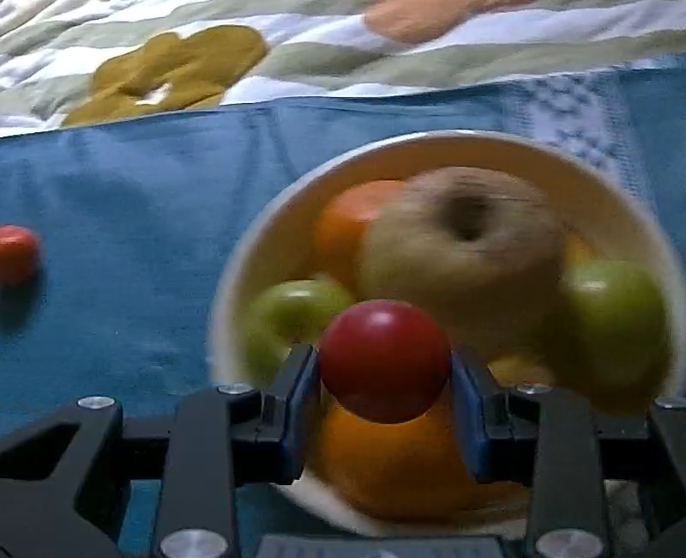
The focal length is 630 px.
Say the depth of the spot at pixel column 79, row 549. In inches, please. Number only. 2.2
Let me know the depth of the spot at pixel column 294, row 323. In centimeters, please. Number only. 24.2
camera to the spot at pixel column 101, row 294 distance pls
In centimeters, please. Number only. 33.7
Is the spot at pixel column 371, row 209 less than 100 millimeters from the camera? No.
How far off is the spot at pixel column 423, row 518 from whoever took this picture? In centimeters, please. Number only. 21.4
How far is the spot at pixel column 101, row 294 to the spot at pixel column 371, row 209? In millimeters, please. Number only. 164
